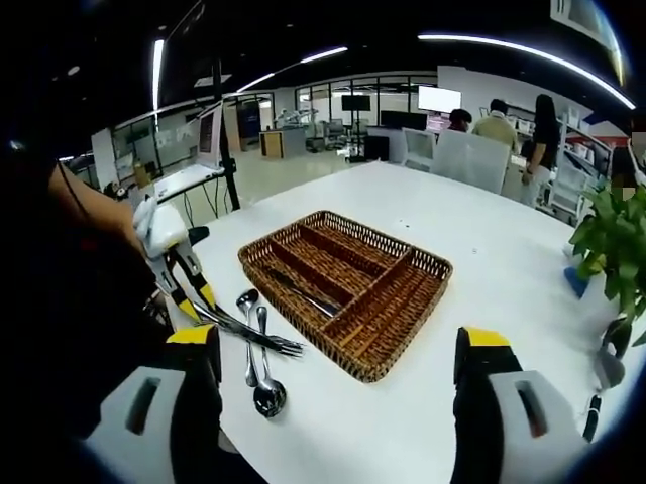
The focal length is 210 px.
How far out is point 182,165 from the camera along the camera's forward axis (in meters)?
5.176

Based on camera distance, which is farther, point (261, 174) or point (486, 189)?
point (261, 174)

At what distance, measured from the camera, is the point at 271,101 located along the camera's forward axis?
5750 millimetres

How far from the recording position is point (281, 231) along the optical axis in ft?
1.556

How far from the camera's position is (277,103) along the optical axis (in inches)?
229.08

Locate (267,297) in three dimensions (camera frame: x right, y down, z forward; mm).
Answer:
(-117, 110, 352)

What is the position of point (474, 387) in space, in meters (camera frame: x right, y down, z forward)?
(0.052, 0.056, 0.050)

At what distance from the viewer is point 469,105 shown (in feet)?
11.276

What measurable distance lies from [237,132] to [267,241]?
22.224 feet

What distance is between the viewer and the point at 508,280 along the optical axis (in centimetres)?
34.9

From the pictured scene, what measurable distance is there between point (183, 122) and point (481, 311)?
25.181 ft

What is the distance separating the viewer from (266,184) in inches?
137.81

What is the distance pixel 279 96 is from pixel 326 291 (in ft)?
24.168

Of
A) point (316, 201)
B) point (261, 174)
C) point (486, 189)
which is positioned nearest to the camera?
point (316, 201)

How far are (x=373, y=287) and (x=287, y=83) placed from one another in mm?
7631

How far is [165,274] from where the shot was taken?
0.245 m

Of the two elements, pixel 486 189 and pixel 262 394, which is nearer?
pixel 262 394
